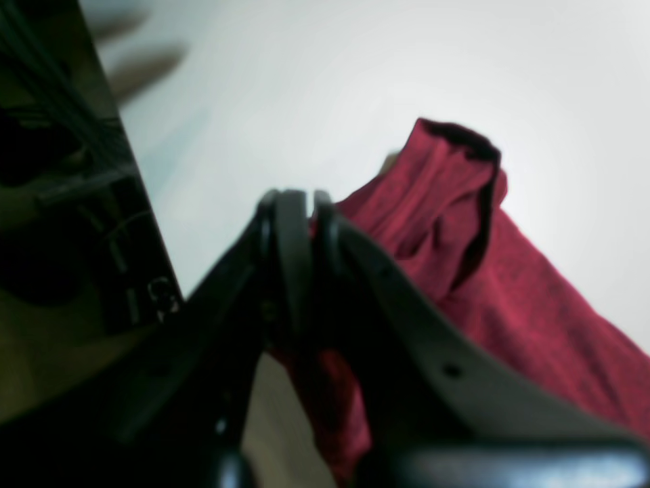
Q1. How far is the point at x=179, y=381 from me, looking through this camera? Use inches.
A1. Approximately 2.2 inches.

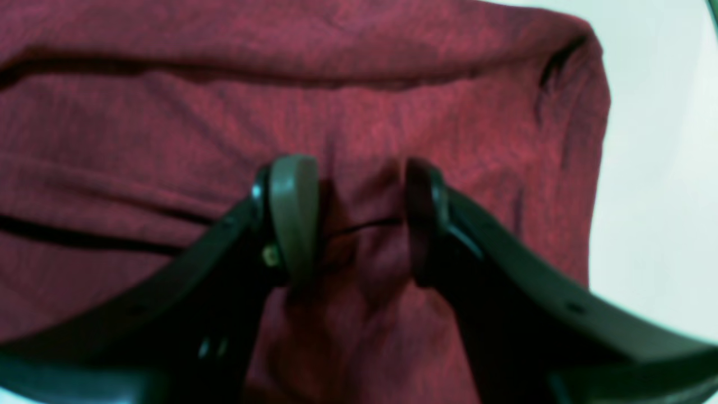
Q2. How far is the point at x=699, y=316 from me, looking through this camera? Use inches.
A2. Approximately 5.3 inches.

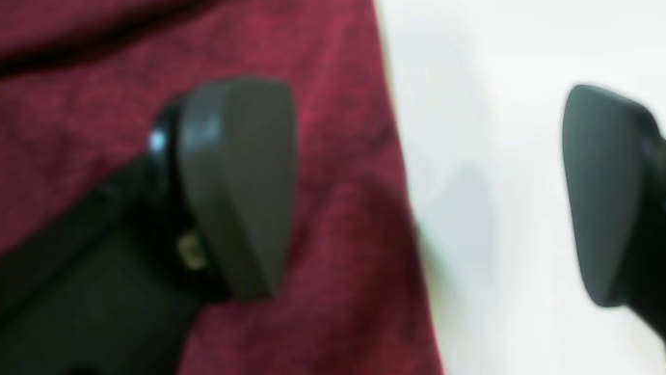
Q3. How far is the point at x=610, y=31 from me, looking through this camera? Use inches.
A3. Approximately 5.5 inches.

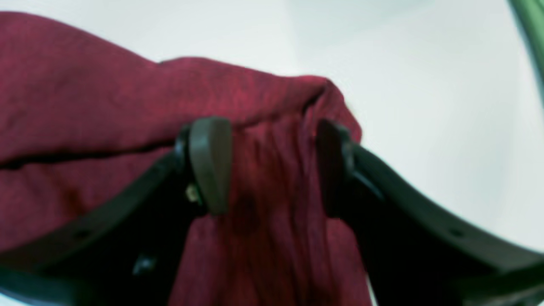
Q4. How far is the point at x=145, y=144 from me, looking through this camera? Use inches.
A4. Approximately 4.5 inches.

